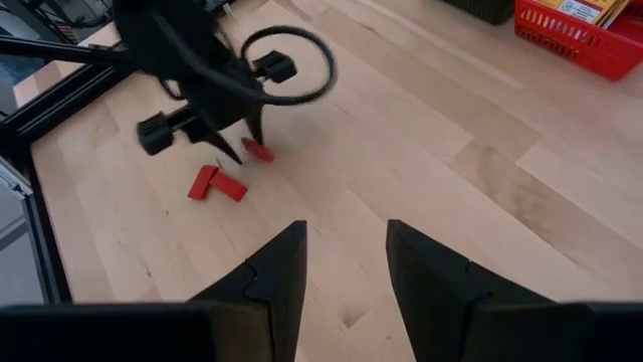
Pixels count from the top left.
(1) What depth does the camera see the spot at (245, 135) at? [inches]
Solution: Roughly 17.3 in from the viewpoint.
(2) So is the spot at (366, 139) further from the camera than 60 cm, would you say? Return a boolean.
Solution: false
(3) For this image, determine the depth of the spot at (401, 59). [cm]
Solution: Looks like 43.7 cm.
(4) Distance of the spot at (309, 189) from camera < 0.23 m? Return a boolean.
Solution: false
